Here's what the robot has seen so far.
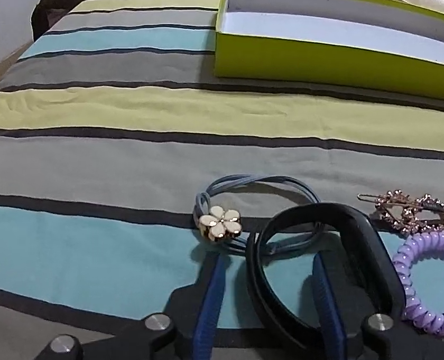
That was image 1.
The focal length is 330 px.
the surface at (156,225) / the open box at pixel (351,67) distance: 165 mm
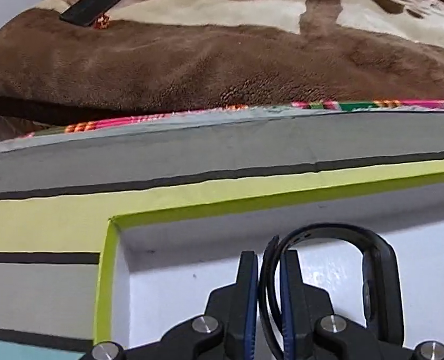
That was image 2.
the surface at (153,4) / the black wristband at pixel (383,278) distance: 645 mm
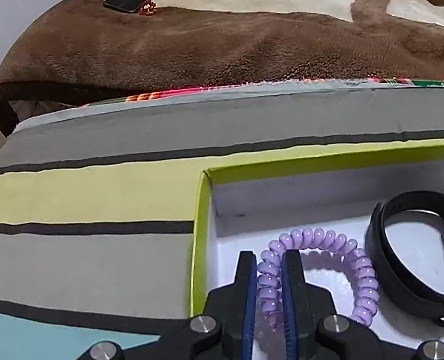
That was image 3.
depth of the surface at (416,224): 139 mm
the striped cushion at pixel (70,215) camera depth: 177 mm
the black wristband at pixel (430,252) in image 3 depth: 128 mm
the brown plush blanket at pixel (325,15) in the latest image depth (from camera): 467 mm
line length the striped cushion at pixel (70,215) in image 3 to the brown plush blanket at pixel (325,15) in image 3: 485 mm
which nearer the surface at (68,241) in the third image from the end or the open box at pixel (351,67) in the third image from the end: The surface at (68,241) in the third image from the end
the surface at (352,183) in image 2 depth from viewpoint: 157 mm
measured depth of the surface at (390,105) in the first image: 200 mm
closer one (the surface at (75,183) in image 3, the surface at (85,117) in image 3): The surface at (75,183) in image 3
